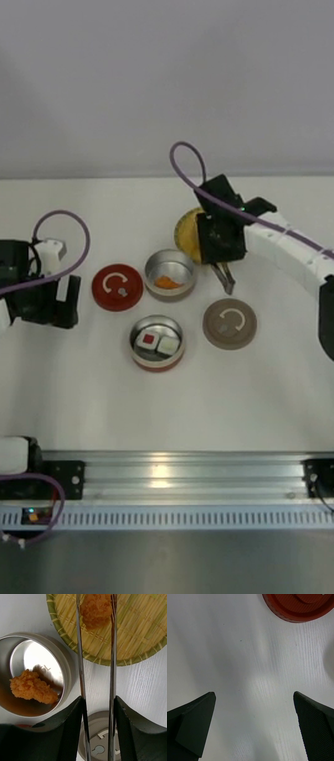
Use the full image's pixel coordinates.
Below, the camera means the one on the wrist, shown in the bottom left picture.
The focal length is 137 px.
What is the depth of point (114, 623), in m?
0.188
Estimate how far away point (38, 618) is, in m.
0.199
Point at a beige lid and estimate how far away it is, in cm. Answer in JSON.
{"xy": [96, 733], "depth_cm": 23.7}
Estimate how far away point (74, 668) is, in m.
0.215
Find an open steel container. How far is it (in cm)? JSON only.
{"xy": [67, 668], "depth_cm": 17.5}
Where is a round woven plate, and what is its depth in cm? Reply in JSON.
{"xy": [147, 628], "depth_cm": 18.4}
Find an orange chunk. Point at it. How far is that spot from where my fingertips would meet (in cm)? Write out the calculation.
Where the fingertips would meet: pixel (98, 697), depth ~ 14.9 cm
Orange chunk: pixel (95, 609), depth ~ 15.2 cm
Ahead = object depth - fingertip depth = 15.2 - 14.9 = 0.3 cm
Right of the fingertips ~ -0.4 cm
Down from the fingertips ~ -9.7 cm
Distance = sqrt(ahead**2 + right**2 + down**2) = sqrt(0.3**2 + (-0.4)**2 + (-9.7)**2) = 9.7 cm
